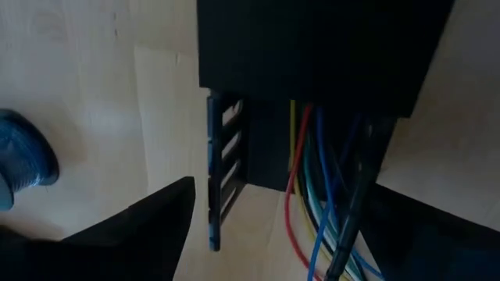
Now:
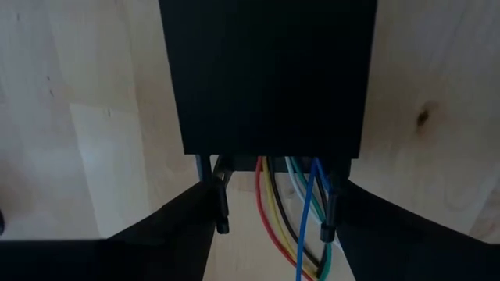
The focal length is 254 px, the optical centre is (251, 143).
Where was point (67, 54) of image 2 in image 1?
out of view
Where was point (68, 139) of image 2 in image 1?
[128, 87]
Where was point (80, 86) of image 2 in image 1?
[149, 25]
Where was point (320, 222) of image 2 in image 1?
hidden
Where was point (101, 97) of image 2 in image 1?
[171, 40]
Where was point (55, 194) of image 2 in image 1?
[108, 147]
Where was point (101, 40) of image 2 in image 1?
out of view
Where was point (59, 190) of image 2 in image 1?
[113, 144]
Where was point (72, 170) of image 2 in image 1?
[129, 123]
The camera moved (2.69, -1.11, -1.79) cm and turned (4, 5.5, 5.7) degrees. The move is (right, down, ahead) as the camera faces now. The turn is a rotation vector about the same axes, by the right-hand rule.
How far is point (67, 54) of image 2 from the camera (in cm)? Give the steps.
Match in image 1: out of view, so can't triangulate
Estimated depth ≈ 12.7 cm
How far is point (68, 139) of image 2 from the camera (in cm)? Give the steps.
Match in image 1: (128, 87)
Lens distortion: small
With the camera's turn undone = (128, 87) rotated by (-4, -5.5, -5.7) degrees = (94, 117)
Shift in x = 94 - 68 = 26 px
Pixels from centre = 94 - 251 = -157 px
Depth = (focal length × move right - pixels from centre × move ahead) / shift = (254 × 2.69 - (-157) × (-1.79)) / 26 = (683.26 - 281.03) / 26 = 402.23 / 26 = 15.5 cm
